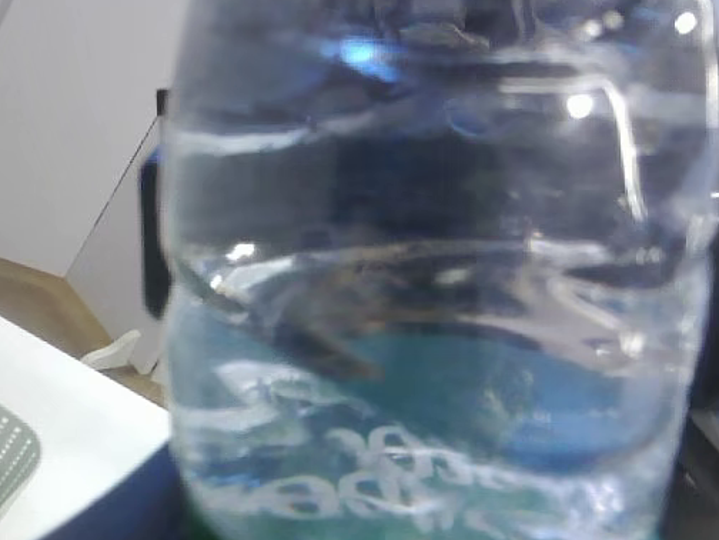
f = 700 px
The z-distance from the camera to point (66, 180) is 1.85 m.
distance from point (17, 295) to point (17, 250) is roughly 0.13 m
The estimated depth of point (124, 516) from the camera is 0.08 m.
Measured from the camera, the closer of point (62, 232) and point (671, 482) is point (671, 482).
